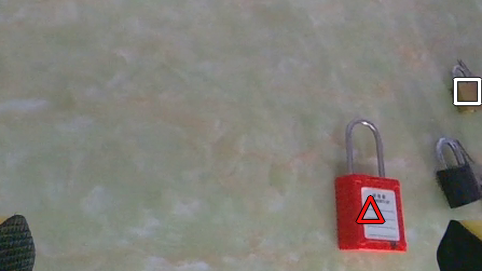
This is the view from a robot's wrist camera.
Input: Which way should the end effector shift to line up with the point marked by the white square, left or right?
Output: right
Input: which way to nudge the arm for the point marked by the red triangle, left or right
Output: right
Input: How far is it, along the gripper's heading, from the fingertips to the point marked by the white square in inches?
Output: 9.7 inches
